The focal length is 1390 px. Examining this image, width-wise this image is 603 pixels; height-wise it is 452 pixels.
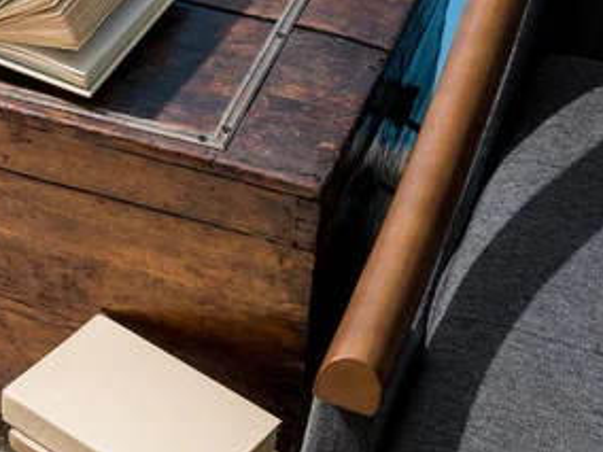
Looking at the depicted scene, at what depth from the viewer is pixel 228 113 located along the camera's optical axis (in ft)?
4.59

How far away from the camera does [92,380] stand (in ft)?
4.53

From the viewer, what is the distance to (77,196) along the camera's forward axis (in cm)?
143

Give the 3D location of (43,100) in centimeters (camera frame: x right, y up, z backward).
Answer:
(-26, 12, -139)

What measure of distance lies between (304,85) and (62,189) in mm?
270

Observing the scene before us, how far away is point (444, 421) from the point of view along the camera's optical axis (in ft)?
3.85

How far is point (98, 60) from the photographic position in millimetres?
1399

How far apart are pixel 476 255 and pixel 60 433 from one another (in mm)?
437

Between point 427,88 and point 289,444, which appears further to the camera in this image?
point 427,88

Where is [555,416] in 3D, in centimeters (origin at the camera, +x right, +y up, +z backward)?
(21, -16, -118)

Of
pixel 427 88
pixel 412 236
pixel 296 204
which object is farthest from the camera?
pixel 427 88

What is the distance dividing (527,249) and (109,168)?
419 mm

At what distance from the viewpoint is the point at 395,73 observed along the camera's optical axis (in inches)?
62.2

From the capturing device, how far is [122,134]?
53.6 inches

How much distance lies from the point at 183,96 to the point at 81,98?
102 millimetres

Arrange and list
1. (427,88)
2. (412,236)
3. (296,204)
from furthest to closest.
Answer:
(427,88)
(296,204)
(412,236)

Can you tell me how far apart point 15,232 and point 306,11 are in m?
0.39

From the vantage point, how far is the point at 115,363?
1406 millimetres

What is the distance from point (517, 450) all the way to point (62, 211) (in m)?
0.56

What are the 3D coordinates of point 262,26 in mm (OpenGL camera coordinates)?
(-42, 214, -1506)

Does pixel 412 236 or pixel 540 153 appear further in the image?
pixel 540 153

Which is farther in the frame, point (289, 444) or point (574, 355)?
point (289, 444)

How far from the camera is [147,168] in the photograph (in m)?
1.38
